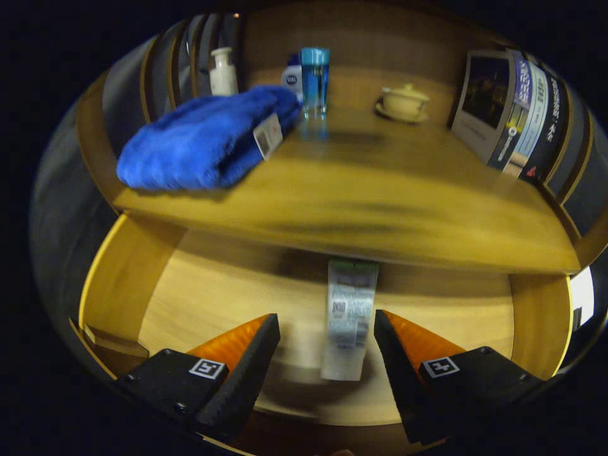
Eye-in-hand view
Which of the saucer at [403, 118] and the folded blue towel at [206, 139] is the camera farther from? The saucer
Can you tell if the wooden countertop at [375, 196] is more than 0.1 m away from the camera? Yep
